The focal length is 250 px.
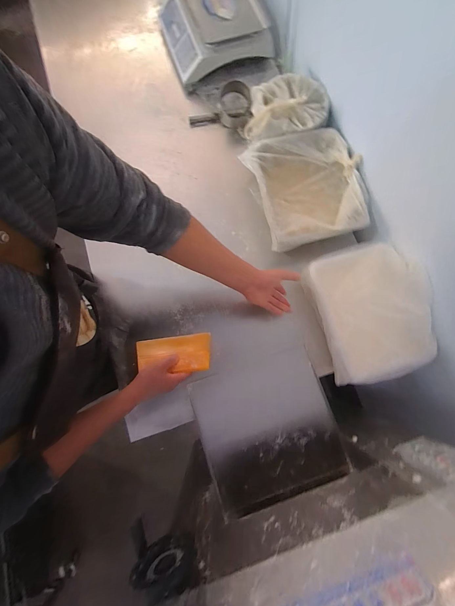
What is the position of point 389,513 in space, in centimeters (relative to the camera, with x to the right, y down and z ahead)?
(23.7, 30.9, 37.4)

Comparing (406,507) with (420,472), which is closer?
(406,507)

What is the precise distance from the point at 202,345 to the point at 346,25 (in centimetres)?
133.4

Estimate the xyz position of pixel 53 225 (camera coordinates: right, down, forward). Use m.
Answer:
(-0.196, -0.087, 0.286)

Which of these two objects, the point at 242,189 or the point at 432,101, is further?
the point at 432,101

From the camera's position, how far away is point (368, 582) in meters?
0.32

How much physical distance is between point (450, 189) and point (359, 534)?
157.9 centimetres

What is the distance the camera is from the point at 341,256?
687 millimetres

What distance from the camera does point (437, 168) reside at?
1.27 metres

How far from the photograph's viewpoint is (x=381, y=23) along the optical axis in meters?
0.95

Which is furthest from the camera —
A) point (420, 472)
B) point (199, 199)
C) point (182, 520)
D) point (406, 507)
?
point (199, 199)

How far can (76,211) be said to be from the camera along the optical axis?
0.934ft

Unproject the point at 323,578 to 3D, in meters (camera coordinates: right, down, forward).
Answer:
(0.125, 0.360, 0.332)

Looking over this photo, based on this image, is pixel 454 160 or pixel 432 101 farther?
pixel 454 160

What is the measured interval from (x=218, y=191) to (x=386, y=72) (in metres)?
0.97

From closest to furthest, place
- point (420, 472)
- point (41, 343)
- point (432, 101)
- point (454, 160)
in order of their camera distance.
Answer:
point (41, 343), point (420, 472), point (432, 101), point (454, 160)

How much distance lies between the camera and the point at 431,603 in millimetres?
288

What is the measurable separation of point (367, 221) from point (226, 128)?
0.58 meters

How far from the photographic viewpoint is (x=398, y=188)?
142.8 cm

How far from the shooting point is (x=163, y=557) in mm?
391

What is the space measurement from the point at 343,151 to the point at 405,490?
2.631 feet

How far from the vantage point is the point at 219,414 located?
118.4 cm

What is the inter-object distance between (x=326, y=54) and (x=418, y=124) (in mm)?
524
